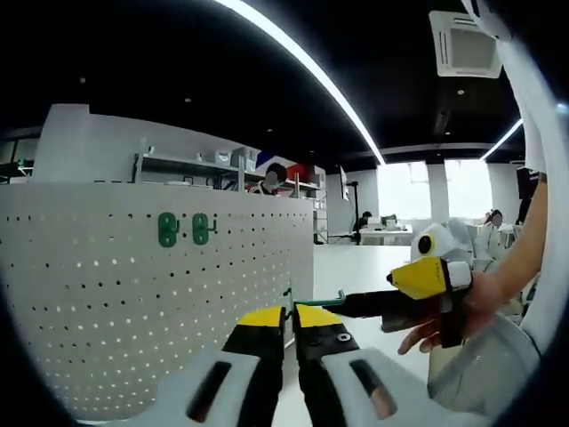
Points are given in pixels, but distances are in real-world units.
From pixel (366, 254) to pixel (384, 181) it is 15 ft.
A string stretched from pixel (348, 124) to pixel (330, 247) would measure 9 ft.
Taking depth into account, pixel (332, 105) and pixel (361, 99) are 2 ft apart.
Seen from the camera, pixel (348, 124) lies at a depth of 11 ft.
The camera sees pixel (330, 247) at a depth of 6 ft.
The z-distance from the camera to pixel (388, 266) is 3 ft.
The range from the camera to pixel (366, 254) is 5 ft.
